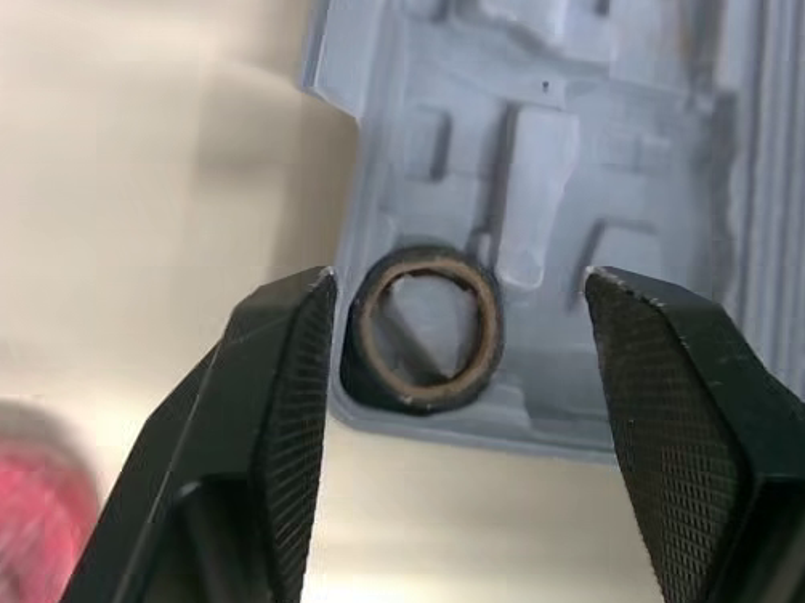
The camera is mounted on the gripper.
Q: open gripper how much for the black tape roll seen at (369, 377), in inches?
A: roughly 1.7 inches
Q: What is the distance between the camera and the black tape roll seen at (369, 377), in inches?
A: roughly 6.5 inches
